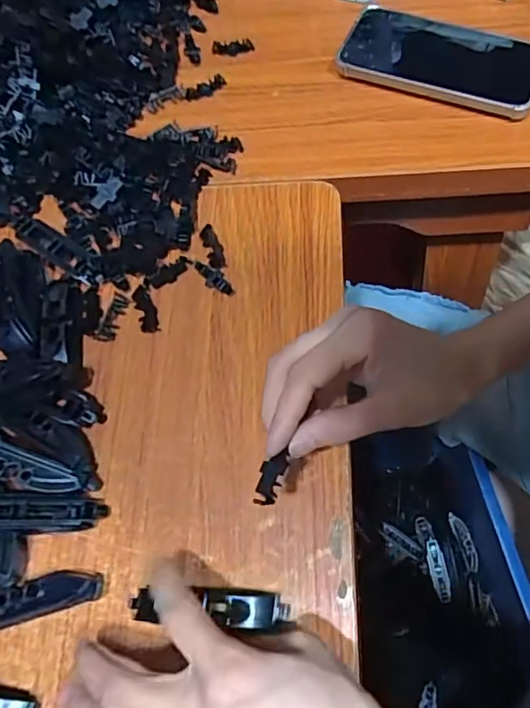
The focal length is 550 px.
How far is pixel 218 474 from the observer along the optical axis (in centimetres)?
35.1

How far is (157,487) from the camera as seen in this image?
1.166 ft

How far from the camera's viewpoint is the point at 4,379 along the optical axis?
370 mm

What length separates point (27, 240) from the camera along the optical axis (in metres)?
0.433

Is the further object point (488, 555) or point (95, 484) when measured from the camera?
point (488, 555)

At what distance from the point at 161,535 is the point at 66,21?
0.415 metres

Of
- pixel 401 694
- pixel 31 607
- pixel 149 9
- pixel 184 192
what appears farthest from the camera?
pixel 401 694

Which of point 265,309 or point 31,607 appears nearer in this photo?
point 31,607

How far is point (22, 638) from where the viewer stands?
1.113 feet

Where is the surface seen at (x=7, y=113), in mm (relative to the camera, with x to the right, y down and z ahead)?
(-177, -175, 453)

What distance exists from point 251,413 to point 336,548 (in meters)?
0.100

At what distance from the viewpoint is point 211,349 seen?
385 millimetres

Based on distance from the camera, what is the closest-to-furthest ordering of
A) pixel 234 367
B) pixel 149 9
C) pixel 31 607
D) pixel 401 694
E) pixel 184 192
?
pixel 31 607, pixel 234 367, pixel 184 192, pixel 149 9, pixel 401 694

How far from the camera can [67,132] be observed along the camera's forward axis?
44.0cm

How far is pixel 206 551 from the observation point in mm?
336

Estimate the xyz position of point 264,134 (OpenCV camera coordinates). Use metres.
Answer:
(0.005, -0.178, 0.458)

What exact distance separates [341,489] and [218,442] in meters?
0.083

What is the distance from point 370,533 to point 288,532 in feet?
1.423

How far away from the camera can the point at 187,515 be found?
1.130 ft

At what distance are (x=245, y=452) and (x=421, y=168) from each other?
9.98 inches

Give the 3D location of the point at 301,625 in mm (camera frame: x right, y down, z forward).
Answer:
(24, 150, 308)

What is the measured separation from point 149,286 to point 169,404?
88mm

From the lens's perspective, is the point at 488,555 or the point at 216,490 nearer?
the point at 216,490
